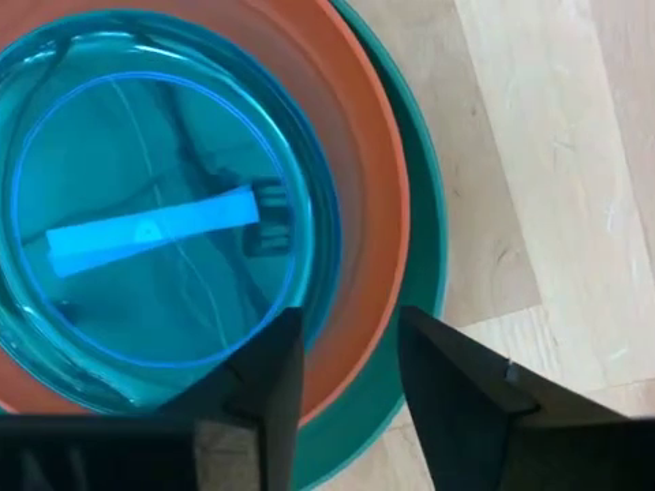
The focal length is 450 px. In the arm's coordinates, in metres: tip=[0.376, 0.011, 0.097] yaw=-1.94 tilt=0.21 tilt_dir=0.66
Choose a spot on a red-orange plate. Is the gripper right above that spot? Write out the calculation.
Red-orange plate: at (366, 192)
Where the gripper would land: (360, 264)
Error right in the image ≈ 0.001 m
Error up in the image ≈ 0.026 m
Image right, in the arm's axes = (cos(yaw), sin(yaw)) = (cos(-1.94), sin(-1.94)) = (-0.361, -0.933)
Image up, in the arm's axes = (-sin(yaw), cos(yaw)) = (0.933, -0.361)
Move = error right * image right + error up * image up = 0.001 * (-0.361, -0.933) + 0.026 * (0.933, -0.361) = (0.024, -0.010) m
New position = tip + move = (0.376, 0.011) + (0.024, -0.010) = (0.400, 0.001) m
Distance to move = sqrt(0.024^2 + (-0.010)^2) = 0.026 m
Lined up (within 0.02 m)? 0.026 >= 0.02, so no
